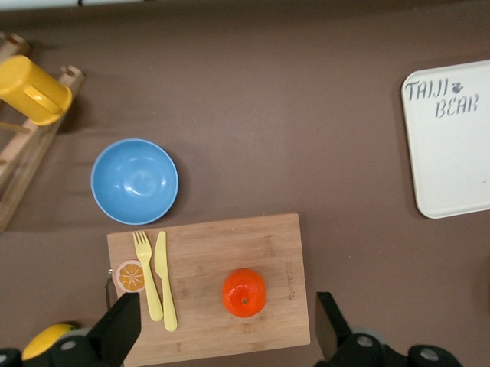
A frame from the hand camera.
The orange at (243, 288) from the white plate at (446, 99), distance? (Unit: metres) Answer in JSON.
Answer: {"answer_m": 0.49}
